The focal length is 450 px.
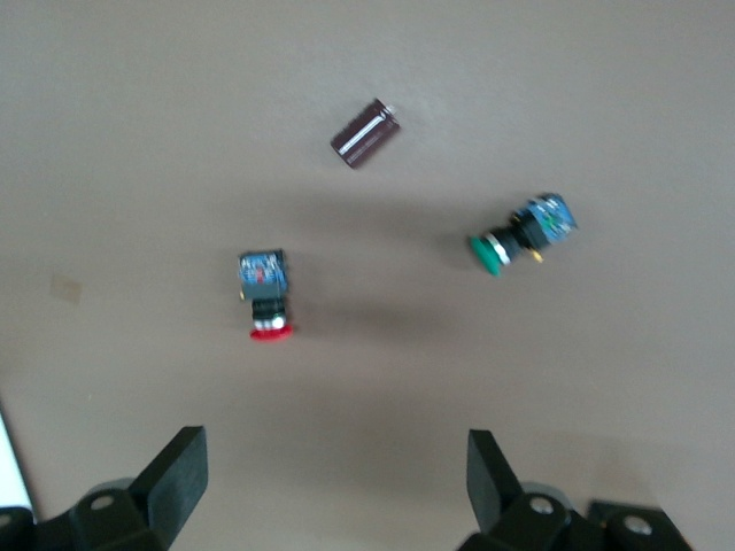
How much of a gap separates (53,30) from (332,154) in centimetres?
24.8

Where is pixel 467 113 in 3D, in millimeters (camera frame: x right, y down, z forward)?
(79, -134, 360)

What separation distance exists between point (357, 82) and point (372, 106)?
3.2cm

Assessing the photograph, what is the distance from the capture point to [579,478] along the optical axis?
0.448 meters

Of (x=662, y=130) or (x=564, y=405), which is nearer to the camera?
(x=662, y=130)

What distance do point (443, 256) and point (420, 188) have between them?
0.063m

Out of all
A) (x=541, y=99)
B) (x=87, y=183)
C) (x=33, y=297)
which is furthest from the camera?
(x=33, y=297)

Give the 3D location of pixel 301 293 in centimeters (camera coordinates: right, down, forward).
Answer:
(-6.4, 1.5, 41.0)

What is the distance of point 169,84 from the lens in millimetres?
367

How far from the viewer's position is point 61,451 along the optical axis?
1.553ft

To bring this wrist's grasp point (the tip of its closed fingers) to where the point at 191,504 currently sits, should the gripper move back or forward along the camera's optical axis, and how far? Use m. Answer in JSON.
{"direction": "back", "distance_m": 0.029}

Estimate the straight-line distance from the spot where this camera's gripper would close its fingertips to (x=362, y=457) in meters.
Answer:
0.316

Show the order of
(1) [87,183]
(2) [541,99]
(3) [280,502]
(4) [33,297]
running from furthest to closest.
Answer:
(3) [280,502] → (4) [33,297] → (1) [87,183] → (2) [541,99]

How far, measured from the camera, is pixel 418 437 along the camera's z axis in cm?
44.4

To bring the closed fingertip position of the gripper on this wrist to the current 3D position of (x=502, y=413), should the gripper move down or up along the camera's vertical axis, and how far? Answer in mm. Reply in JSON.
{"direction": "down", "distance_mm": 74}

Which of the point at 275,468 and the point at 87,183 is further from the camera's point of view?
the point at 275,468

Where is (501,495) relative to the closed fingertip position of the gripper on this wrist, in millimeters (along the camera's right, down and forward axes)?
(44, -4, -50)

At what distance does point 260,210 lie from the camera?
0.392m

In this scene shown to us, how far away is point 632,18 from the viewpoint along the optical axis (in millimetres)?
336

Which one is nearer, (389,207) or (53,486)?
(389,207)

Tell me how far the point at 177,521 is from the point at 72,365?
1.312 ft

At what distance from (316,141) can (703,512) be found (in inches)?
20.83

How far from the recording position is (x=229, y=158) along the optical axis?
14.99 inches

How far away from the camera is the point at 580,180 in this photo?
0.370 m

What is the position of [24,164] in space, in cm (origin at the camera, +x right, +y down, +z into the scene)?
(-30.7, -10.0, 39.1)

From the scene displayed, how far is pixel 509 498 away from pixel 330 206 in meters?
0.307

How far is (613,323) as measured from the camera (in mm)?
402
